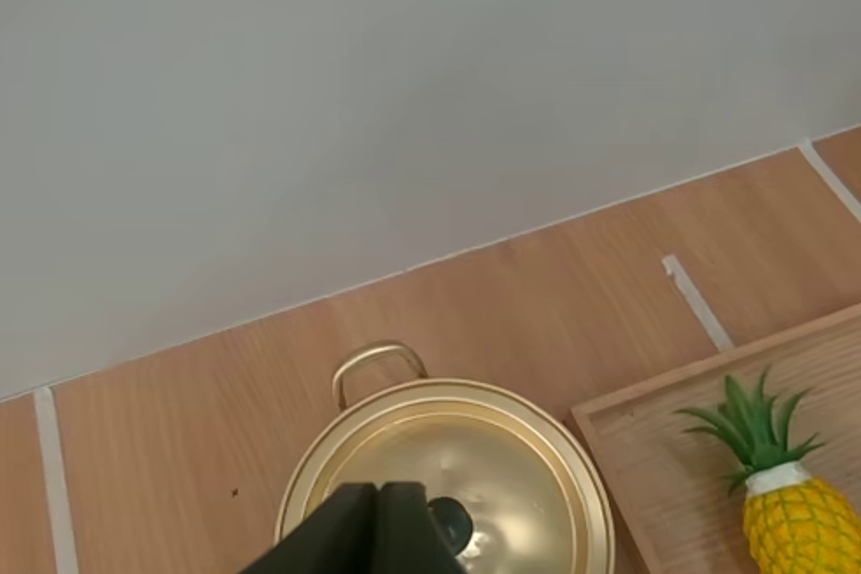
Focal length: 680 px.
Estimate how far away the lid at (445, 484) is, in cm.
35.3
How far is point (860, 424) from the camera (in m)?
0.440
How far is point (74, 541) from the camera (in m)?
0.414
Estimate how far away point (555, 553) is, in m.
0.343
